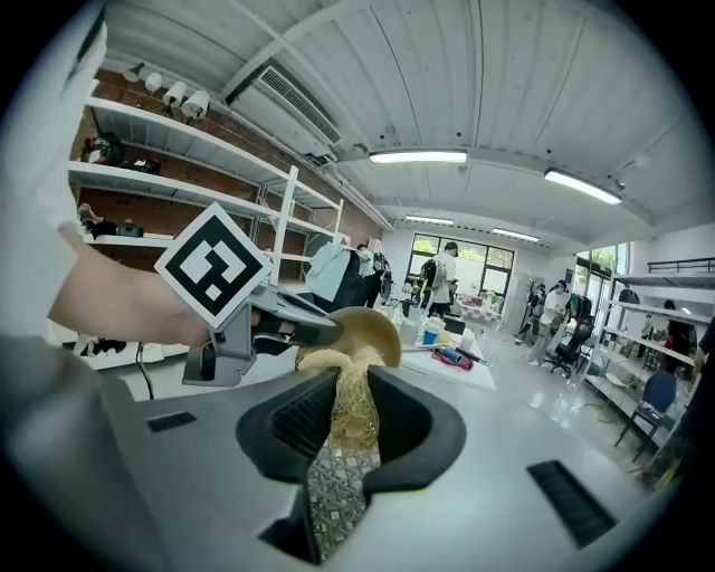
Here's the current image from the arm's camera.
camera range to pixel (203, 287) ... 0.09 m
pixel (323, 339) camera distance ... 0.19 m
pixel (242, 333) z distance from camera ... 0.12 m
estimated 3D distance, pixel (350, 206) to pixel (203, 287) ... 4.16 m
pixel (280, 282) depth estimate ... 2.36 m
